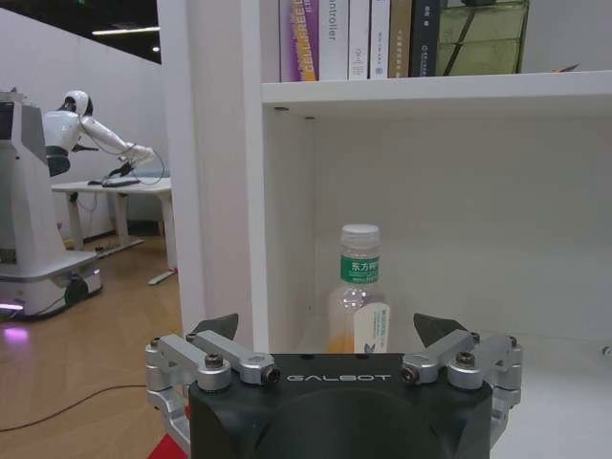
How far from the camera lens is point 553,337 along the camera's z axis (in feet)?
1.874

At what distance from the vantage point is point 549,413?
410 millimetres

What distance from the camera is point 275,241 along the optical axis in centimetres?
41.9

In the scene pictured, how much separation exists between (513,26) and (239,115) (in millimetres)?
402

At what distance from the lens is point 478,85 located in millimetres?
313

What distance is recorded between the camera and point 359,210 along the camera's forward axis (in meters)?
0.597

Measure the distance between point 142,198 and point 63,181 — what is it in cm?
90.4

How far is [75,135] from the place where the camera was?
2482mm

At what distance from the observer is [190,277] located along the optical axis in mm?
695

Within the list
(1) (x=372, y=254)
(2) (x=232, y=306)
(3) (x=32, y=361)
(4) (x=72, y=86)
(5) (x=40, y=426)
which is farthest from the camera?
(4) (x=72, y=86)

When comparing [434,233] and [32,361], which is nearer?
[434,233]

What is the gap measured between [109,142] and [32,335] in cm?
129.5

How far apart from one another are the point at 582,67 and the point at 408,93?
0.336 m

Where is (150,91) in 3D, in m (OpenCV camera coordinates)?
(-1.919, -1.750, 4.595)

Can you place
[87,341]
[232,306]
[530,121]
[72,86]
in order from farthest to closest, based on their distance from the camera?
1. [72,86]
2. [87,341]
3. [232,306]
4. [530,121]

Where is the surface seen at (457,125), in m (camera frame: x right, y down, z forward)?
(0.217, -0.155, 0.538)

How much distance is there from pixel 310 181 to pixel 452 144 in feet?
0.704

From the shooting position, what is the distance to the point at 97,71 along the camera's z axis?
387.6cm

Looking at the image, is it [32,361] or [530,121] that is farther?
[32,361]

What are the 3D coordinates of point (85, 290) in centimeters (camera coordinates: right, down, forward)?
(-148.9, 38.1, 251.4)

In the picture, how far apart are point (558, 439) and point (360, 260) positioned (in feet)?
0.875

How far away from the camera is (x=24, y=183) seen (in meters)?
2.116

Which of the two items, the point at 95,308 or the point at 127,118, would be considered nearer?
the point at 95,308
